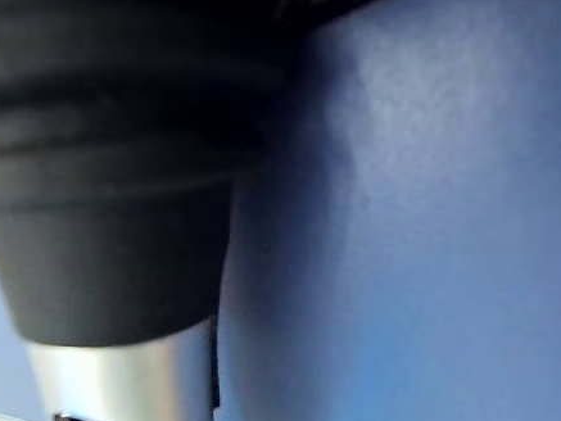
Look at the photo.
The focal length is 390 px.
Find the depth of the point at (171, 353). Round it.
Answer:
9 cm
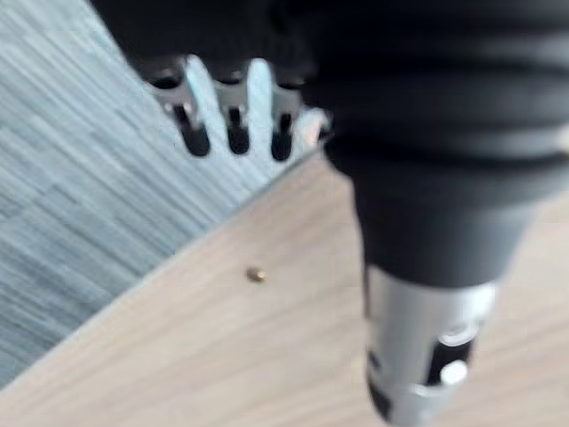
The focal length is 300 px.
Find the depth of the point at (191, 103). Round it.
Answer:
15 cm
